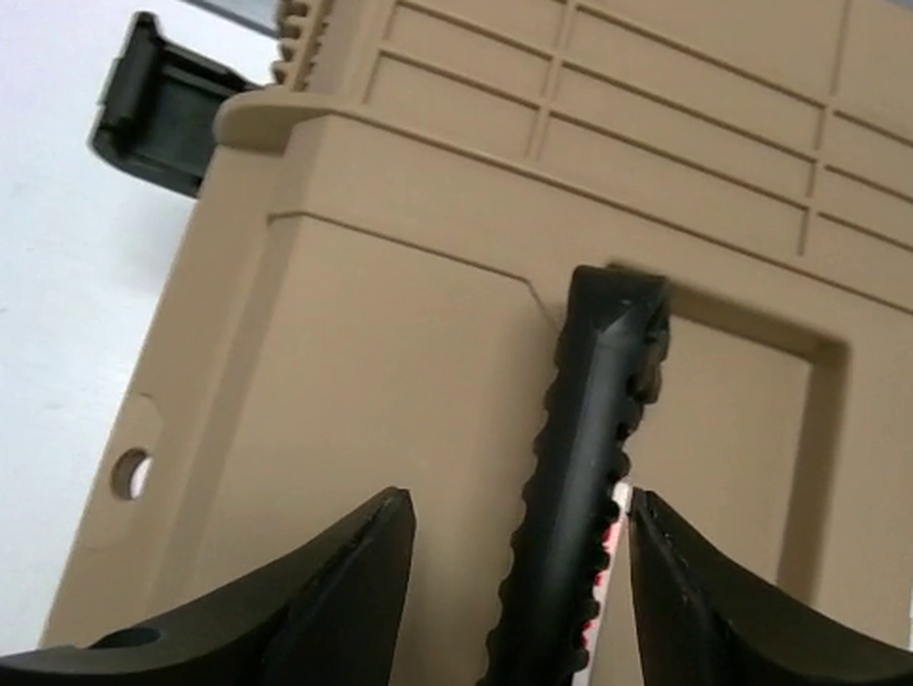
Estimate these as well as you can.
Before grasping, the arm should get the black latch into the image centre. Should the camera yaw left or right?
(A) right (B) left
Answer: (B)
Which side of the gripper, from the camera's view, would a correct description put the black latch on, left or right?
(A) left (B) right
Answer: (A)
